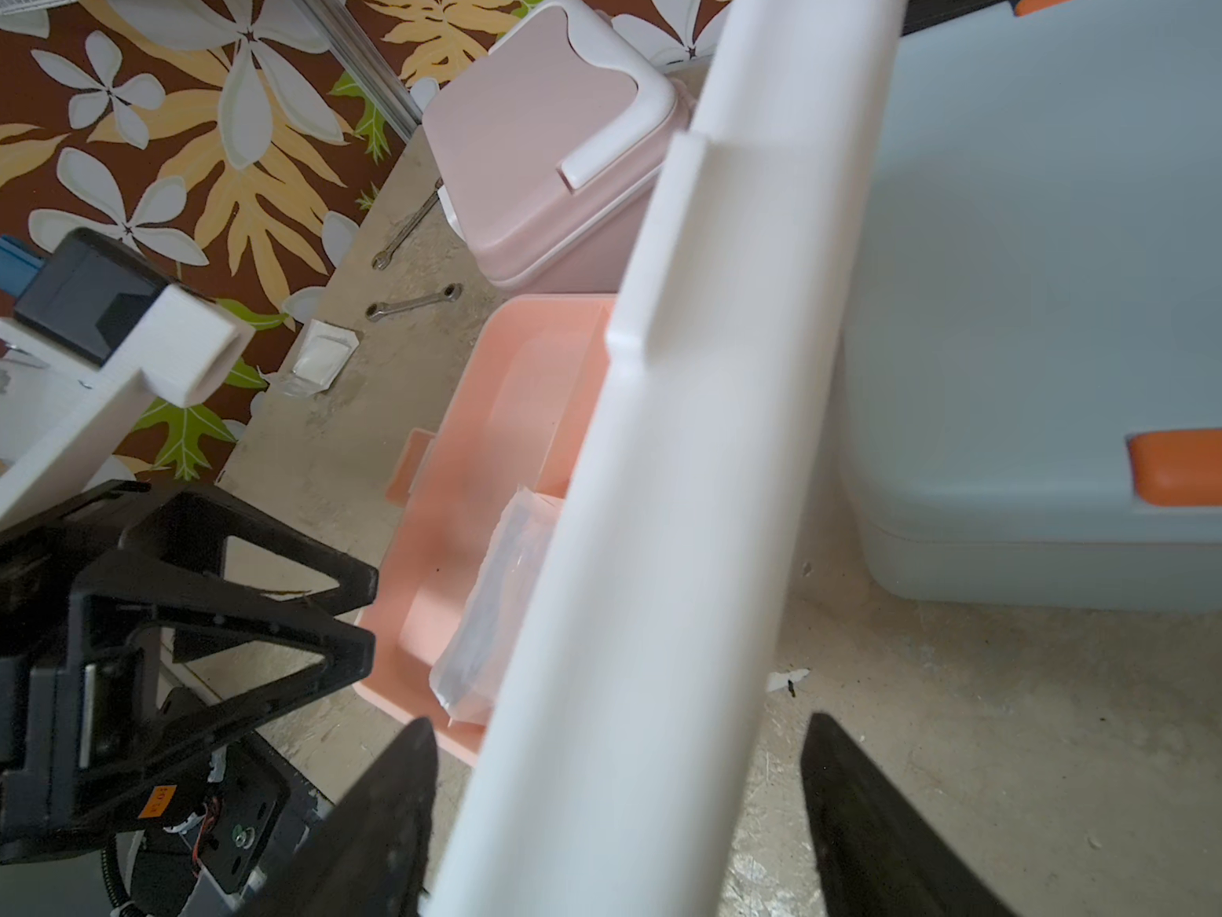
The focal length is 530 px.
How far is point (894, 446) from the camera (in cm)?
17.3
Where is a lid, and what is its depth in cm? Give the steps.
Position in the image: (536, 126)
Opposite edges: (455, 213), (636, 51)
Span in the image = sqrt((636 - 455)^2 + (213 - 51)^2) = 243 px
Real span ≈ 14.6 cm
Distance = focal length * real span / span in the image = 530 * 14.6 / 243 = 31.8 cm
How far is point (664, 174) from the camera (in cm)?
6.7
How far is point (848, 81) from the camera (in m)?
0.076
